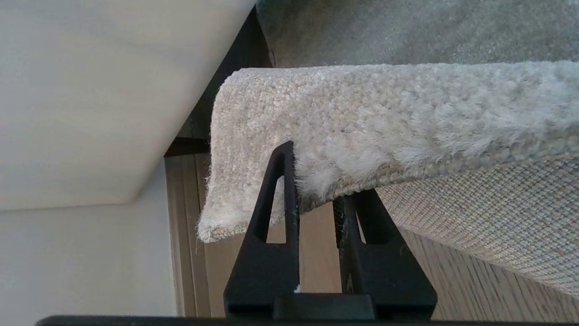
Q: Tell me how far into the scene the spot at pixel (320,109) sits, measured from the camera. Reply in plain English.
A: From the viewpoint of this photo, the spot at pixel (320,109) is 14.1 cm away.
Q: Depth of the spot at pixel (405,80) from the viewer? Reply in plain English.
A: From the lens, the spot at pixel (405,80) is about 12.4 cm away.
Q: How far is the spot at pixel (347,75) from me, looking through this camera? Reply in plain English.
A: Looking through the camera, the spot at pixel (347,75) is about 14.1 cm away.
